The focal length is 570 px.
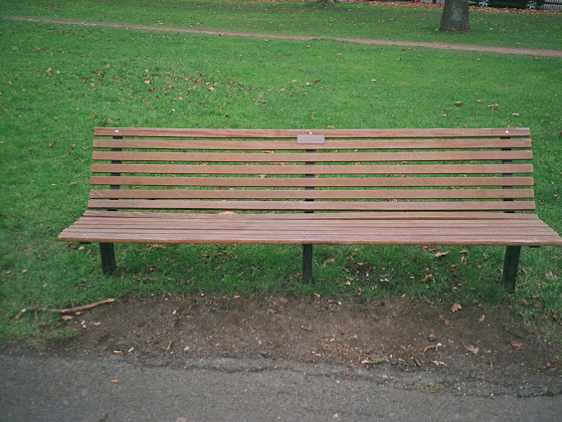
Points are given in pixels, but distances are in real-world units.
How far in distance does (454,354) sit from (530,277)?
3.74 ft

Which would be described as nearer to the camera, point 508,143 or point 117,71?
point 508,143

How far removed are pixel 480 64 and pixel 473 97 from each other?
9.29 ft

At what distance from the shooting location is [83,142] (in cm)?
636

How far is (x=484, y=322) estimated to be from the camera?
366 cm

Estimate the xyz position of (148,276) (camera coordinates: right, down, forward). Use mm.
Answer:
(-957, 472, 4159)

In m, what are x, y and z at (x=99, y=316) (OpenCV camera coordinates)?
(-1.16, 0.68, 3.70)

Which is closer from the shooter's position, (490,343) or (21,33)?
(490,343)

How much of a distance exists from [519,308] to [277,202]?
1.82 meters

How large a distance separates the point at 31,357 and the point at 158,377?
777 mm

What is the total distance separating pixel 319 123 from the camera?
23.3ft

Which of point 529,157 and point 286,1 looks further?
point 286,1

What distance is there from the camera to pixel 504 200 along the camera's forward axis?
13.5ft

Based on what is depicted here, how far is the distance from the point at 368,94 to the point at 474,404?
20.7 feet

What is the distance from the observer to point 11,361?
3265mm

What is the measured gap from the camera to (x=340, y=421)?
2.82 meters

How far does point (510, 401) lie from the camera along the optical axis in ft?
9.68

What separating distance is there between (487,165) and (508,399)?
181 centimetres

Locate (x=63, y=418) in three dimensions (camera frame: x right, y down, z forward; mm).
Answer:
(-1073, 1022, 2839)

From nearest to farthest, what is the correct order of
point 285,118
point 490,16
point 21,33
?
point 285,118 → point 21,33 → point 490,16

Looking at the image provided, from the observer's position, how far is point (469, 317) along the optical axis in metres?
3.71

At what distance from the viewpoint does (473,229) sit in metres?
3.78

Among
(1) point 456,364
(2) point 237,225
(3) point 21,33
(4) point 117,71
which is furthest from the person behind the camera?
(3) point 21,33
